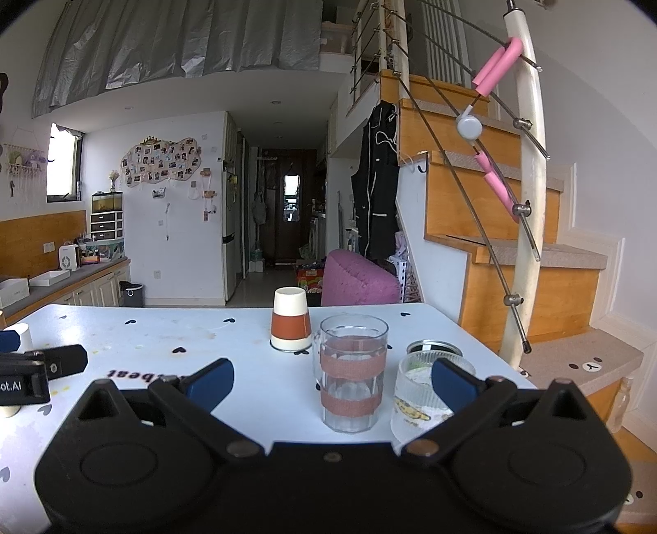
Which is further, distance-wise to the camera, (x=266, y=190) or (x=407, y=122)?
(x=266, y=190)

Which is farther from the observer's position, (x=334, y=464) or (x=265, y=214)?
(x=265, y=214)

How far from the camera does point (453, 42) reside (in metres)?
1.152

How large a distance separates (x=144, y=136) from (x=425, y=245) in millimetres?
2932

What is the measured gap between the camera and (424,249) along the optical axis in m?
0.834

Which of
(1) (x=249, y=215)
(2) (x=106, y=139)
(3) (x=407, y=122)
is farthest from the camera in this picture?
(1) (x=249, y=215)

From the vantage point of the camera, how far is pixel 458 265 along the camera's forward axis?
0.657 metres

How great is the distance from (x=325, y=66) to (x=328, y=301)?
60.58 inches

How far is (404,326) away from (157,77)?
2.121 meters

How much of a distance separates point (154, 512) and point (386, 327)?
0.996 ft

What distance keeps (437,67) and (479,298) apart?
1494mm

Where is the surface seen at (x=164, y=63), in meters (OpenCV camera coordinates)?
(-1.139, -1.473, 1.387)

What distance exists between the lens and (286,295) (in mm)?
513

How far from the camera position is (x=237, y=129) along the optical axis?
300.3 centimetres

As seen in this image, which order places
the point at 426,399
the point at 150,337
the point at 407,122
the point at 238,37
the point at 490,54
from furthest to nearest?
the point at 238,37, the point at 490,54, the point at 407,122, the point at 150,337, the point at 426,399

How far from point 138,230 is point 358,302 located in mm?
2607

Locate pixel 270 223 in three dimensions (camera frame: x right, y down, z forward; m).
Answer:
(-0.980, -0.934, 4.459)

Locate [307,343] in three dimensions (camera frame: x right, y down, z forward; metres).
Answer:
(-0.050, 0.104, 0.542)

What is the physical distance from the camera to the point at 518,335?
0.493 meters

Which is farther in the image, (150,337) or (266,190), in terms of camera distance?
(266,190)

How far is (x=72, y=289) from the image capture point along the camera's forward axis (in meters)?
1.610

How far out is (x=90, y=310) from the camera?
628 millimetres

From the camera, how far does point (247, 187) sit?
12.910 ft
